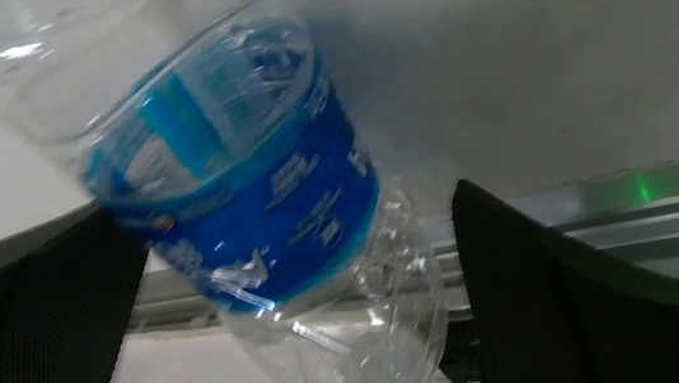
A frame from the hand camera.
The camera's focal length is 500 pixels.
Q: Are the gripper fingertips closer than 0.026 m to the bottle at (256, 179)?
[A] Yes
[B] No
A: B
